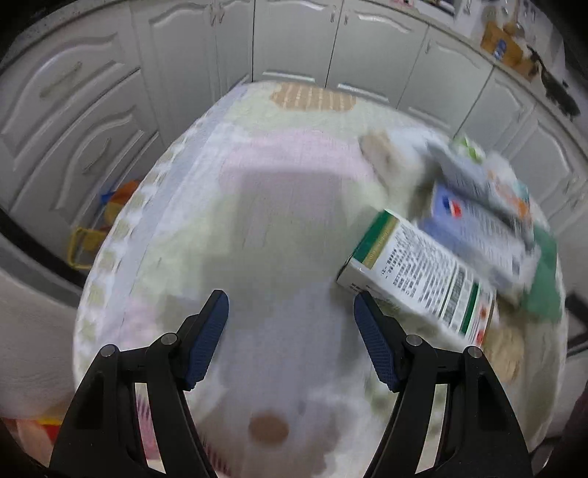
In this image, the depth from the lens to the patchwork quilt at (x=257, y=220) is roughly 15.1 centimetres.
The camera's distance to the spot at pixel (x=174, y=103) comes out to 57.1 centimetres.
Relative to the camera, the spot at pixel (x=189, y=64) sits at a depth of 54.3 centimetres.
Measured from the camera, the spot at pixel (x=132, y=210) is 14.6 centimetres away.
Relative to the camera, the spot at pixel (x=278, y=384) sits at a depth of 10.4 centimetres.
